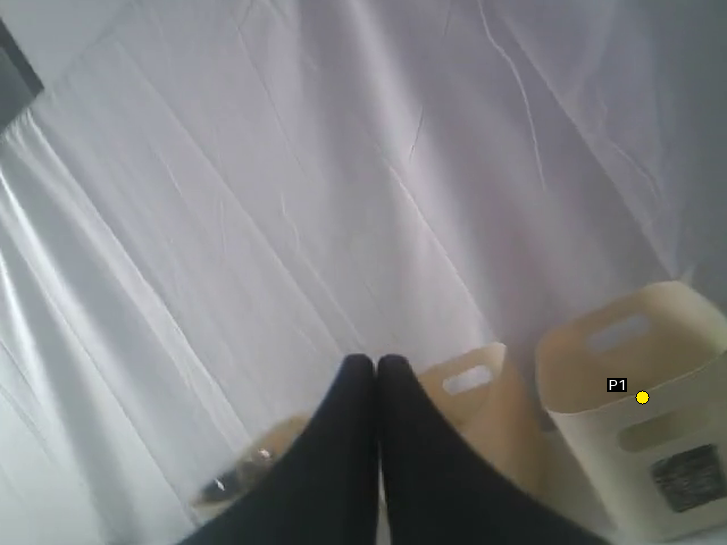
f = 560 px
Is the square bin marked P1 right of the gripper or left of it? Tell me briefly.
I'm going with right.

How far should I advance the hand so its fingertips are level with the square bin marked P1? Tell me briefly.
30.3 centimetres more.

